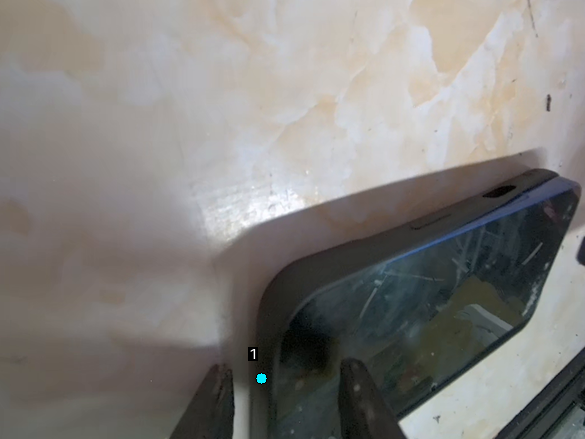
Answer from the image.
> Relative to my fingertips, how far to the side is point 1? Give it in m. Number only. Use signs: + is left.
0.004
